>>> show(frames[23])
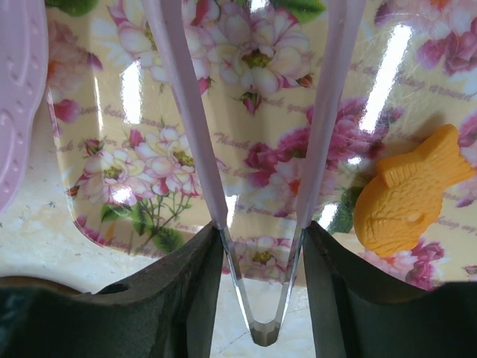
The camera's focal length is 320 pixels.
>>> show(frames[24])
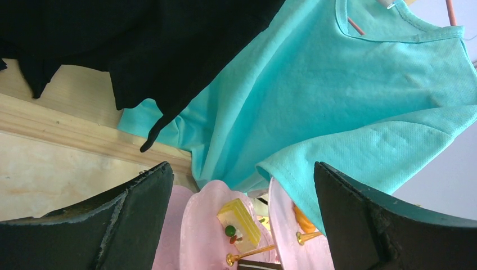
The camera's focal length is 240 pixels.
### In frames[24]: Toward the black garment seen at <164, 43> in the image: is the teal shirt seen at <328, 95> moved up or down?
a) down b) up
b

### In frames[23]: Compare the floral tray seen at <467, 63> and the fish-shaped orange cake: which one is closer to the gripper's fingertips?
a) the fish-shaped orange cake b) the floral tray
a

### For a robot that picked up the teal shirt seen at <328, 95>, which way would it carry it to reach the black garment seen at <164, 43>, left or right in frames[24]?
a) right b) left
b

